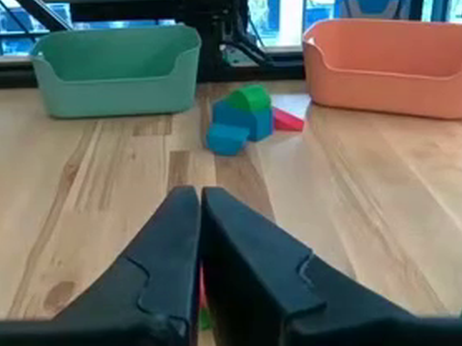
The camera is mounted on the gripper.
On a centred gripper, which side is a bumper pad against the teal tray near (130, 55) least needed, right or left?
right

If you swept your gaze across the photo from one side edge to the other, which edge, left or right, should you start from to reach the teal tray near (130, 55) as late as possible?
right

